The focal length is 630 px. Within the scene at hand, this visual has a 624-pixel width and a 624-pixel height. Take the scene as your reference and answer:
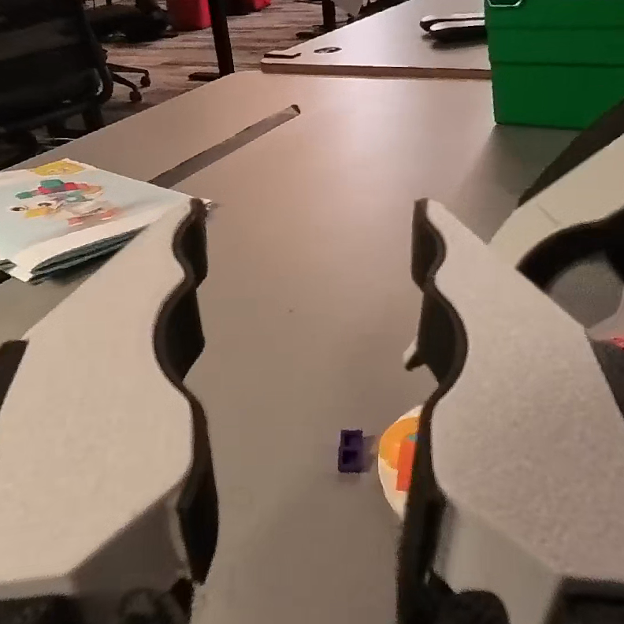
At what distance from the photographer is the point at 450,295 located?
10.3cm

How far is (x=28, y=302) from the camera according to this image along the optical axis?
34.0 cm

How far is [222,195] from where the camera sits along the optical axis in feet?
1.436

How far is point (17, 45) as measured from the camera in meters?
1.881

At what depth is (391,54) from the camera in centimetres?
72.8

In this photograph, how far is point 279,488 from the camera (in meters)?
0.218

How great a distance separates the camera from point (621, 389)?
8.5 centimetres
